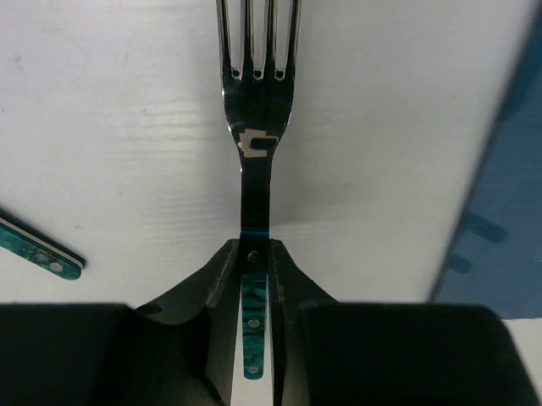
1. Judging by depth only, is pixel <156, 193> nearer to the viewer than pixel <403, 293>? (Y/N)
Y
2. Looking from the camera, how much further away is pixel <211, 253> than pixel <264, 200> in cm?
4.8 cm
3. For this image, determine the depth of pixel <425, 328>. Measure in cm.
3.3 cm
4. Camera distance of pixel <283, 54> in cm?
10.6 cm
